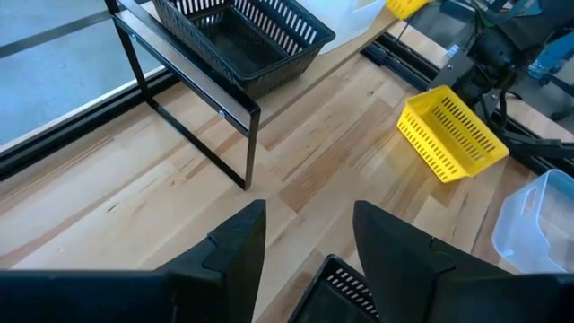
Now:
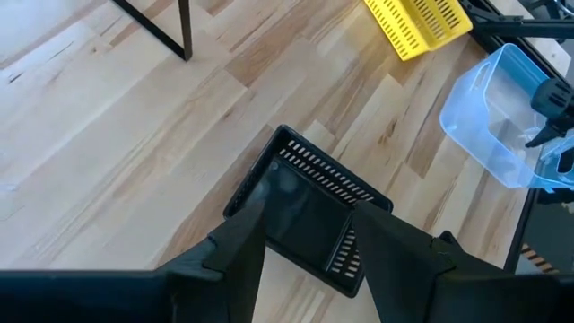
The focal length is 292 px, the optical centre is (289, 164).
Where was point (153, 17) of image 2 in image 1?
[221, 154]
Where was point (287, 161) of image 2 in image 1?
[335, 288]
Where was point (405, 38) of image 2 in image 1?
[443, 164]
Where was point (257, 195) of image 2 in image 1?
[306, 320]
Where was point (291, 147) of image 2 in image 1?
[339, 275]
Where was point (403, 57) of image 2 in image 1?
[443, 180]
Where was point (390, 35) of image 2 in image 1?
[428, 160]
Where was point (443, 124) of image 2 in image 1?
[497, 247]
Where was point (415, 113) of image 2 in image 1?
[463, 234]
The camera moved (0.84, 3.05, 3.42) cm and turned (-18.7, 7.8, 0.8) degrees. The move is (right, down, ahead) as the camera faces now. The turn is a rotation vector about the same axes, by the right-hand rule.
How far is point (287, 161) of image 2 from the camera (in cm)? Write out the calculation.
In image 1: (335, 288)
Lens distortion: small
With the camera's turn undone = (335, 288) rotated by (18.7, -7.8, -0.8) degrees = (294, 185)
Shift in y = 185 - 161 = 24 px
Pixels from centre = 185 - 164 = 21 px
Depth = (focal length · move down - pixels from centre · move ahead) / shift = (292 · 3.05 - 21 · 3.42) / 24 = (890.6 - 71.82) / 24 = 818.78 / 24 = 34.1 cm
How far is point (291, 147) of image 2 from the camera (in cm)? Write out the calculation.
In image 1: (339, 275)
Lens distortion: small
With the camera's turn undone = (339, 275) rotated by (18.7, -7.8, -0.8) degrees = (297, 174)
Shift in y = 174 - 147 = 27 px
Pixels from centre = 174 - 164 = 10 px
Depth = (focal length · move down - pixels from centre · move ahead) / shift = (292 · 3.05 - 10 · 3.42) / 27 = (890.6 - 34.2) / 27 = 856.4 / 27 = 31.7 cm
